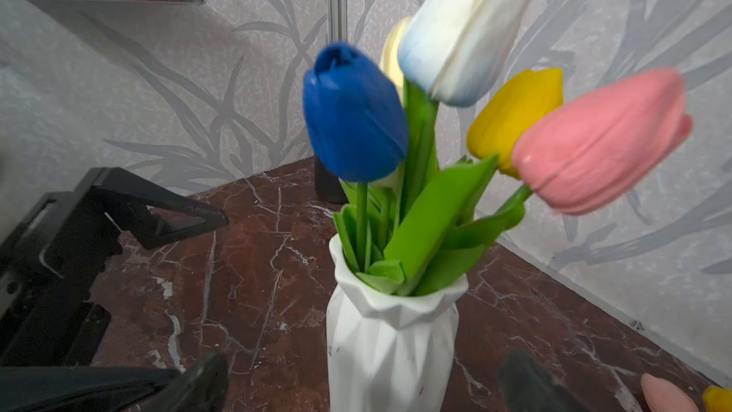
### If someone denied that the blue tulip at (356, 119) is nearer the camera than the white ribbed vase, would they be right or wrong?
wrong

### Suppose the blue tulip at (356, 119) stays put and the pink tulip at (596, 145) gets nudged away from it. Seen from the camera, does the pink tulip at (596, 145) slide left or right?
right

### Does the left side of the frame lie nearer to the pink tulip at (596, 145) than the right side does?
no

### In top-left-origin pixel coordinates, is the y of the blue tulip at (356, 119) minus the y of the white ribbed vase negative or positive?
negative

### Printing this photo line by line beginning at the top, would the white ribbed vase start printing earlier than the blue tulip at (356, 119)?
no

